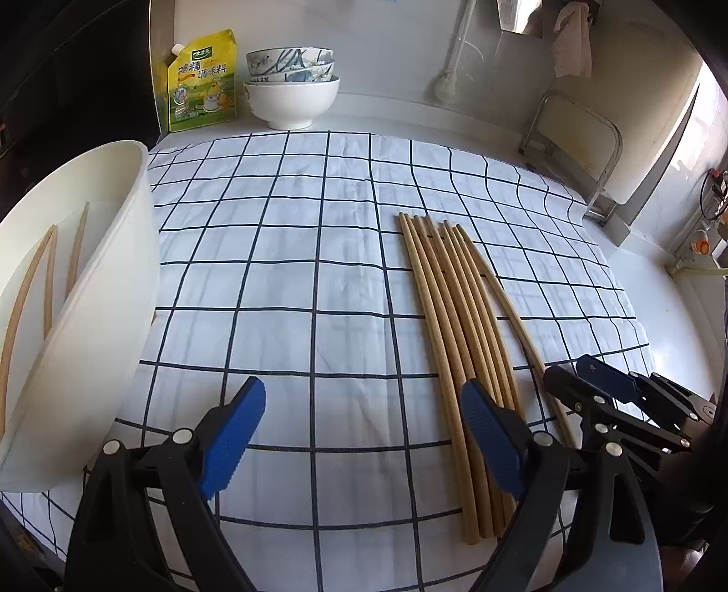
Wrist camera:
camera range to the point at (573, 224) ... 29.8 centimetres
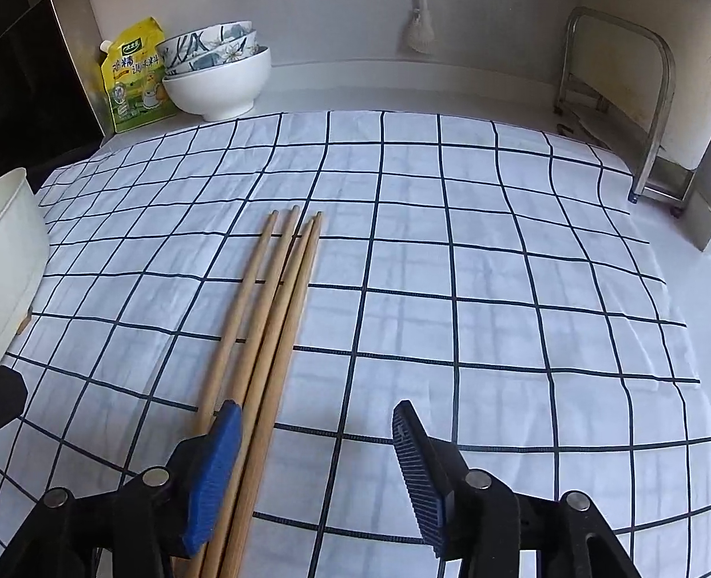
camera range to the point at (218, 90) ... 32.7 centimetres
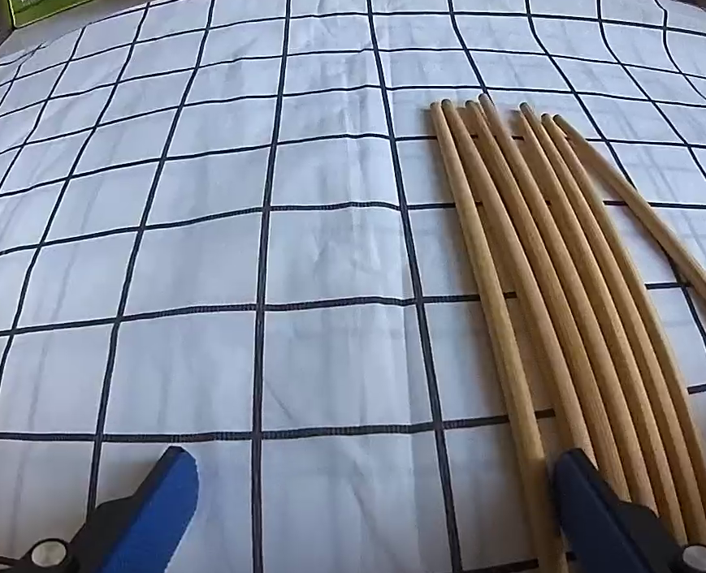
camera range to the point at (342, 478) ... 11.5 centimetres
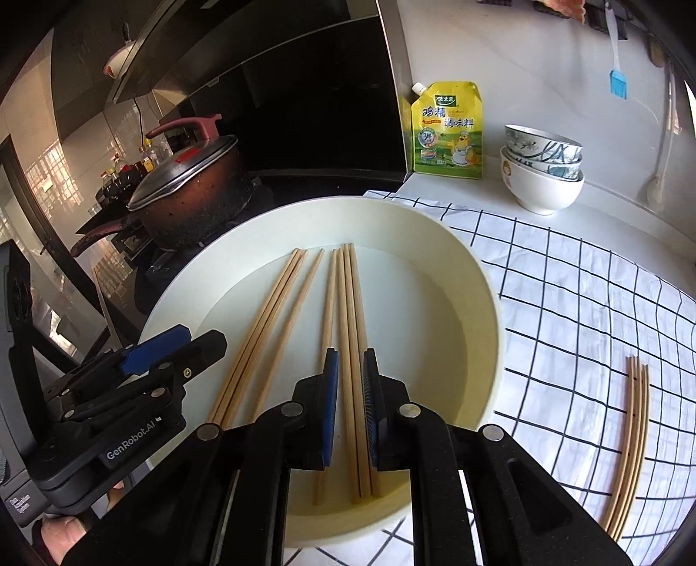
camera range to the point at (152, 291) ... 38.2 centimetres
